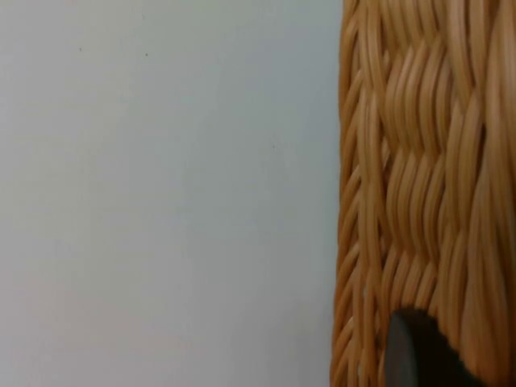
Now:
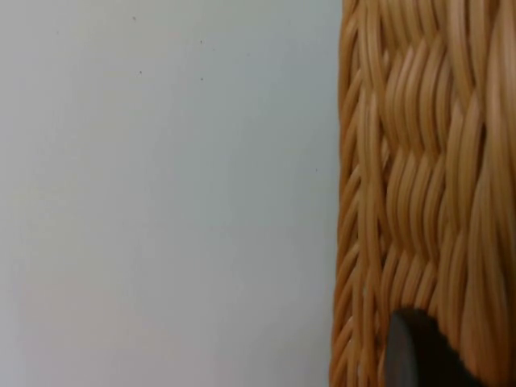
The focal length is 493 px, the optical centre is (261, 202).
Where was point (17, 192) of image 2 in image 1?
out of view
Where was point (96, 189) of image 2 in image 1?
[38, 165]
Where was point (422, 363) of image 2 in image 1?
on the gripper
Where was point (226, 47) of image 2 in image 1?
[172, 15]
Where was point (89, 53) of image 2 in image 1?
[23, 23]
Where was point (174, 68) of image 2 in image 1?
[117, 38]
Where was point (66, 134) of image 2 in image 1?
[3, 108]
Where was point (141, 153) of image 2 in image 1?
[85, 126]
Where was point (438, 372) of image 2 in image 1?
on the gripper
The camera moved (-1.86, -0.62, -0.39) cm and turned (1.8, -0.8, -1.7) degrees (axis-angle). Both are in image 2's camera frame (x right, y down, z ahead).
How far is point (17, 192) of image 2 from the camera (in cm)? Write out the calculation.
Match in image 1: out of view, so can't triangulate
Depth ~ 19.7 cm
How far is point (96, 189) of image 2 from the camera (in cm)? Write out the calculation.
Match in image 1: (38, 165)
Lens distortion: small
Corrected for the turn = (38, 165) rotated by (-1.8, 0.8, 1.7) degrees = (48, 174)
Disparity in x = 48 - 96 = -48 px
Pixels from centre = 48 - 261 = -213 px
Depth = (focal length * move right - pixels from centre * move ahead) / disparity = (493 * (-1.86) - (-213) * (-0.39)) / (-48) = (-916.98 - 83.07) / (-48) = -1000.05 / (-48) = 20.8 cm
